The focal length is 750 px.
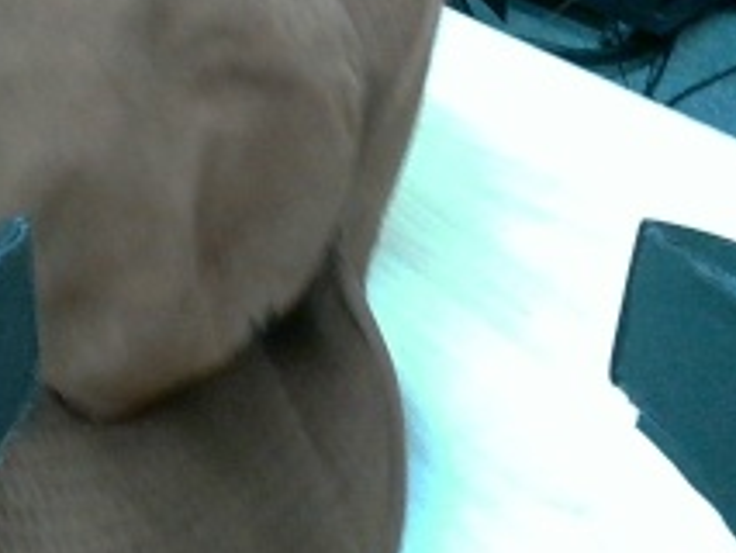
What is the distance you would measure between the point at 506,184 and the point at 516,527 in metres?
0.198

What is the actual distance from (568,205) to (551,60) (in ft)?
0.489

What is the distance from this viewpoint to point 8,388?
3.29 inches

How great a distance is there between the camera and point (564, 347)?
351 millimetres

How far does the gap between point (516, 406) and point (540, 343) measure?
37 millimetres

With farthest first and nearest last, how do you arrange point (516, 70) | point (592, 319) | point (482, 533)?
1. point (516, 70)
2. point (592, 319)
3. point (482, 533)

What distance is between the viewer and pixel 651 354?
0.317 feet

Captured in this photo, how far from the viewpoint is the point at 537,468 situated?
310 mm

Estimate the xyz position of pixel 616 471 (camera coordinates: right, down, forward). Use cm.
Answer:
(9.3, 7.4, 31.0)

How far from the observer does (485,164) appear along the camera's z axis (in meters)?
0.442

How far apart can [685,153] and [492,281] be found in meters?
0.155

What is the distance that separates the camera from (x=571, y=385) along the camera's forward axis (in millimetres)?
337

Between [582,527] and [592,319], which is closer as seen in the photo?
[582,527]

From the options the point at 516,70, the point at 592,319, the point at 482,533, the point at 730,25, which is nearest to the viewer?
the point at 482,533

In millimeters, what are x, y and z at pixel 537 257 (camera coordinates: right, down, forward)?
(82, -10, 389)

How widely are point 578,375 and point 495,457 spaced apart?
0.187 ft

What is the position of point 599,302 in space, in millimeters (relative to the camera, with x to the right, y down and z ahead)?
(105, 11, 370)

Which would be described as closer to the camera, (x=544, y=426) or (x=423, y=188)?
(x=544, y=426)

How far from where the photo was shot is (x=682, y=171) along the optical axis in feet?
1.438

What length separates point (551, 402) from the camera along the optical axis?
331 mm

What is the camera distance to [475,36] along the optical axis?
54.1 cm

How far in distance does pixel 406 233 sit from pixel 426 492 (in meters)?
0.145
